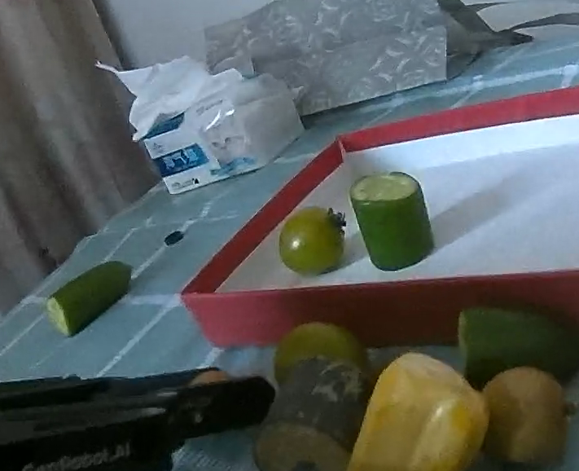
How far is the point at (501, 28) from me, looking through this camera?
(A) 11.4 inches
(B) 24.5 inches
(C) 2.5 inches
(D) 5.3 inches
B
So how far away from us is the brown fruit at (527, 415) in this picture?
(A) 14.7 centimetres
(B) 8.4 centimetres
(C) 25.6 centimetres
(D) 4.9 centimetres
A
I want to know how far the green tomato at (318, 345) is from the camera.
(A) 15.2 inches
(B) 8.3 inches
B
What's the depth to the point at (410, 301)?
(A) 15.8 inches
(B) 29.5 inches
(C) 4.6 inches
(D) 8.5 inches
D
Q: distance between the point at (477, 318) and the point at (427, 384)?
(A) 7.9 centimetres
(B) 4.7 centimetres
B
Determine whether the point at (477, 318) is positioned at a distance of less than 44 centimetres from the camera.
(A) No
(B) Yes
B
